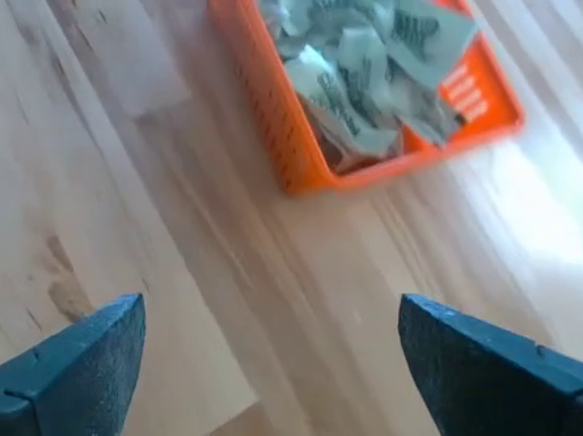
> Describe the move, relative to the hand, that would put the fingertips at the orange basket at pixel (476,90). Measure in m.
right by 0.107 / up by 0.050 / forward by 0.126
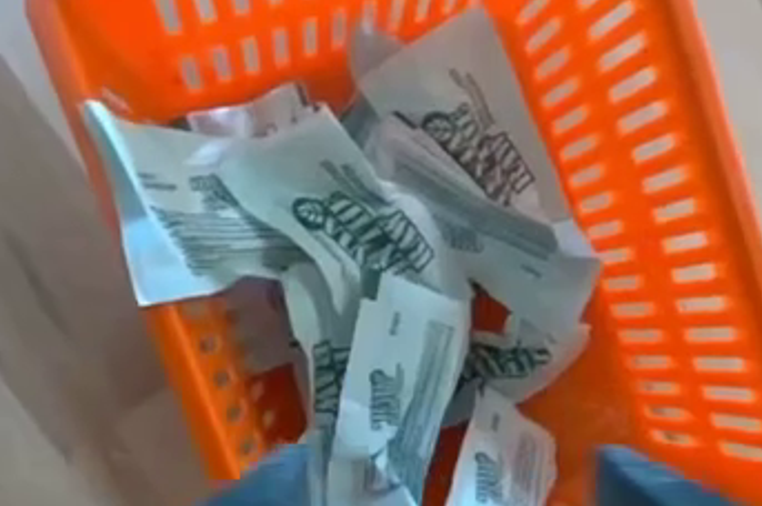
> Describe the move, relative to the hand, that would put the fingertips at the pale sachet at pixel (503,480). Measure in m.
right by 0.015 / down by 0.031 / forward by 0.049
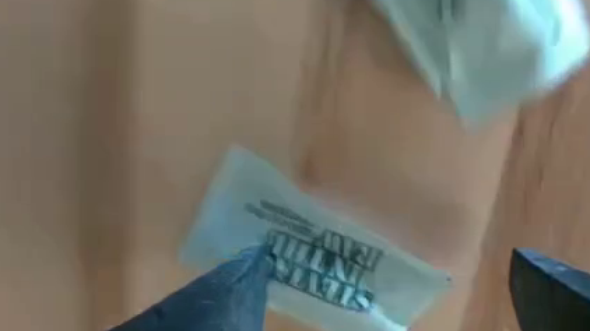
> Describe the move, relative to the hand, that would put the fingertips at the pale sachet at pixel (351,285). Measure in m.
left by 0.010 / down by 0.009 / forward by 0.005
